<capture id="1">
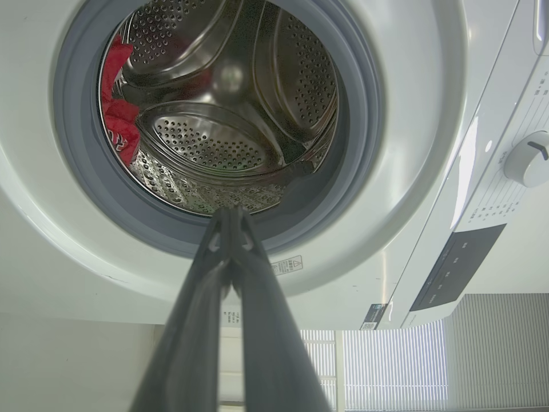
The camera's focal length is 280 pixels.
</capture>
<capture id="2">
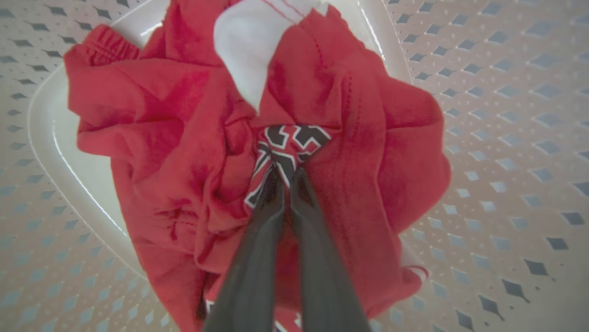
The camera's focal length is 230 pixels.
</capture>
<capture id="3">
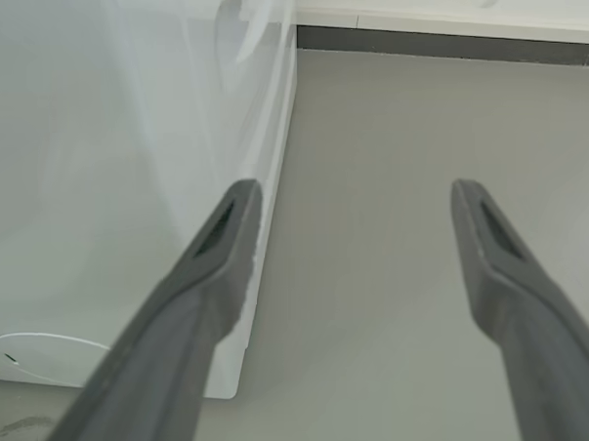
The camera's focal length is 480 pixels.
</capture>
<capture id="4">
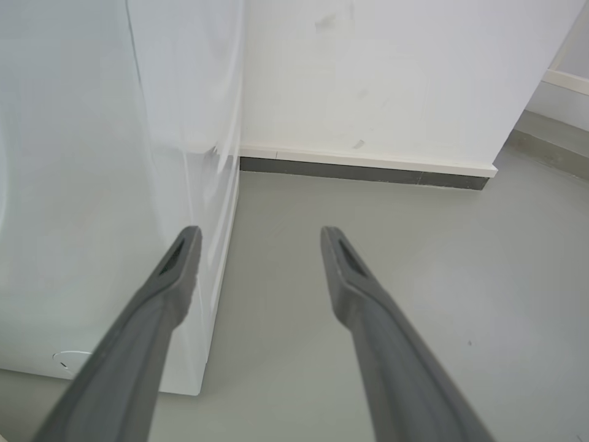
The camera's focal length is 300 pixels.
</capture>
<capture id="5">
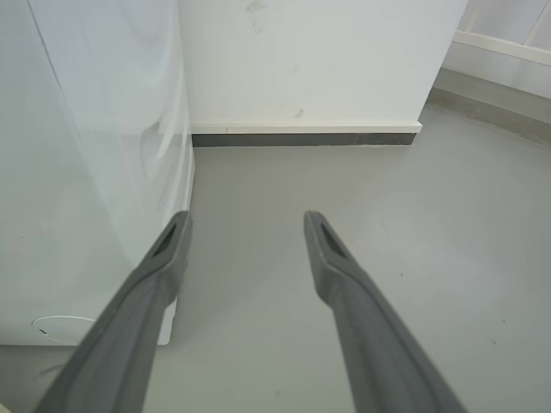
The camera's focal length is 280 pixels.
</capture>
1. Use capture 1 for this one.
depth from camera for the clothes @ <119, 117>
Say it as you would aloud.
Forty-four centimetres
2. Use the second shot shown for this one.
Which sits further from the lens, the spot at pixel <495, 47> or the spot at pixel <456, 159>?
The spot at pixel <456, 159>
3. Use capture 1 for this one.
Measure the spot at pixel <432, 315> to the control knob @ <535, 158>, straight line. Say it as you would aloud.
Twenty-eight centimetres
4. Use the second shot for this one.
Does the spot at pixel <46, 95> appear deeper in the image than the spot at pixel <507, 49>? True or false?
True
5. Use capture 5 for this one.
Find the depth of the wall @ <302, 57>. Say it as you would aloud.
Seventy-one centimetres
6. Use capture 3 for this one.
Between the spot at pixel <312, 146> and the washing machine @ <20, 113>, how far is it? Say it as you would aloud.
Fifty centimetres
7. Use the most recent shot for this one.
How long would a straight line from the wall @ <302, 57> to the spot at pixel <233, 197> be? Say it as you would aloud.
Thirty-nine centimetres
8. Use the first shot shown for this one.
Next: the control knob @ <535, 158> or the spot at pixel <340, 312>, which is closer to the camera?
The control knob @ <535, 158>
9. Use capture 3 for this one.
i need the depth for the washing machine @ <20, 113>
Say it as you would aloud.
Nineteen centimetres
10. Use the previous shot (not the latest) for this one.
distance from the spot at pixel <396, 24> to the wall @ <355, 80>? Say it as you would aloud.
Thirteen centimetres
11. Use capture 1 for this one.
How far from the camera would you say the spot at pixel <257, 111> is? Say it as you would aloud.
Sixty-seven centimetres
